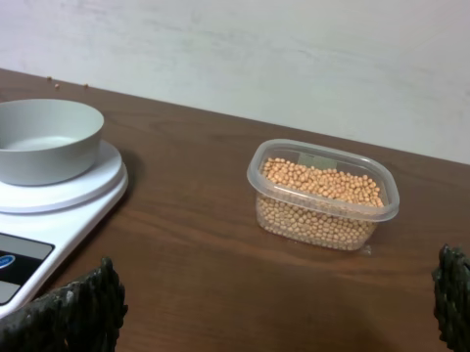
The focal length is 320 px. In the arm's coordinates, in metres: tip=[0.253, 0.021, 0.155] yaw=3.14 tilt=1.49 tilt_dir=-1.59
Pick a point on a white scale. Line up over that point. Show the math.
White scale: at (26, 224)
Where the gripper would land: below the picture
Error right in the picture ≈ -0.198 m
Error up in the picture ≈ 0.154 m
Picture right, in the arm's axes = (cos(yaw), sin(yaw)) = (cos(3.14), sin(3.14)) = (-1.000, 0.002)
Picture up, in the arm's axes = (-sin(yaw), cos(yaw)) = (-0.002, -1.000)
Move = error right × picture right + error up × picture up = -0.198 × (-1.000, 0.002) + 0.154 × (-0.002, -1.000) = (0.198, -0.154) m
New position = tip + move = (0.253, 0.021) + (0.198, -0.154) = (0.451, -0.133) m
Length of the move = √(0.198² + (-0.154)²) = 0.251 m
Lined up to begin with (within 0.02 m)? 0.251 ≥ 0.02, so no
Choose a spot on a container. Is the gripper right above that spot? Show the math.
Container: at (318, 220)
Where the gripper would land: below the picture
Error right in the picture ≈ 0.065 m
Error up in the picture ≈ 0.188 m
Picture right, in the arm's axes = (cos(yaw), sin(yaw)) = (cos(3.14), sin(3.14)) = (-1.000, 0.002)
Picture up, in the arm's axes = (-sin(yaw), cos(yaw)) = (-0.002, -1.000)
Move = error right × picture right + error up × picture up = 0.065 × (-1.000, 0.002) + 0.188 × (-0.002, -1.000) = (-0.065, -0.188) m
New position = tip + move = (0.253, 0.021) + (-0.065, -0.188) = (0.188, -0.167) m
Length of the move = √((-0.065)² + (-0.188)²) = 0.199 m
Lined up (within 0.02 m)? 0.199 ≥ 0.02, so no
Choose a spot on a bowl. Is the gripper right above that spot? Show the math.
Bowl: at (31, 138)
Where the gripper would land: below the picture
Error right in the picture ≈ -0.255 m
Error up in the picture ≈ 0.258 m
Picture right, in the arm's axes = (cos(yaw), sin(yaw)) = (cos(3.14), sin(3.14)) = (-1.000, 0.002)
Picture up, in the arm's axes = (-sin(yaw), cos(yaw)) = (-0.002, -1.000)
Move = error right × picture right + error up × picture up = -0.255 × (-1.000, 0.002) + 0.258 × (-0.002, -1.000) = (0.254, -0.259) m
New position = tip + move = (0.253, 0.021) + (0.254, -0.259) = (0.507, -0.238) m
Length of the move = √(0.254² + (-0.259)²) = 0.363 m
Lined up (within 0.02 m)? 0.363 ≥ 0.02, so no
